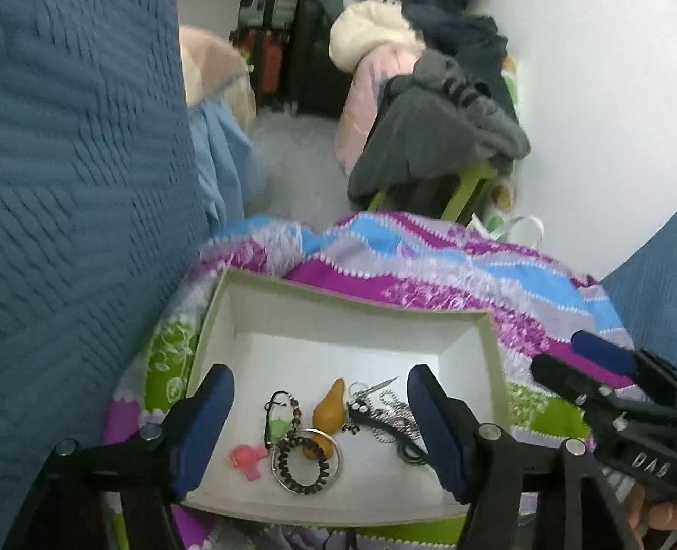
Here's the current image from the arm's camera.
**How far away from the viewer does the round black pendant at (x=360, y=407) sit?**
Somewhere near 29.3 centimeters.

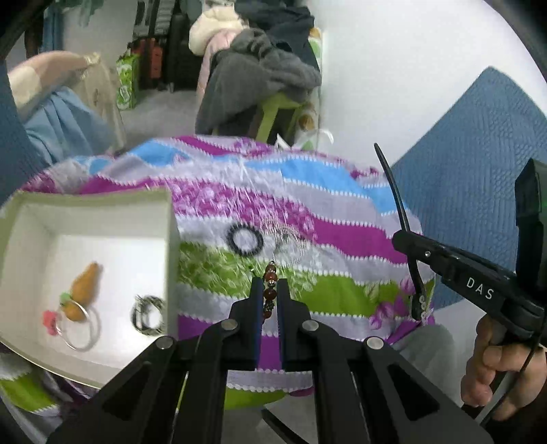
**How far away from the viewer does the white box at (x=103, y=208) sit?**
Somewhere near 17.0 centimeters.

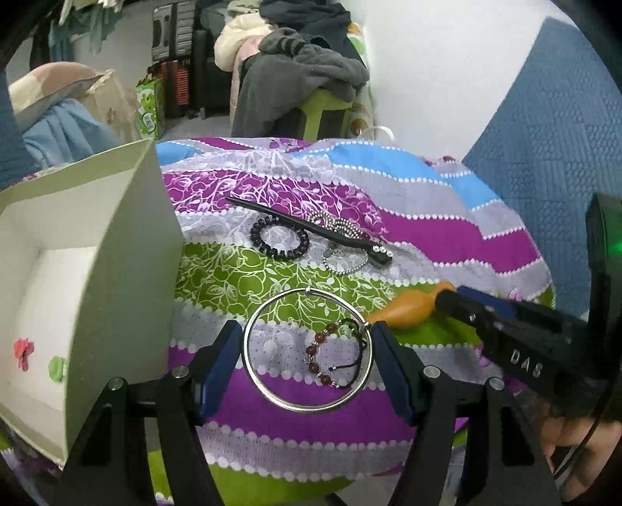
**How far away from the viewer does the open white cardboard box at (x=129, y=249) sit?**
Somewhere near 9.7 centimeters.

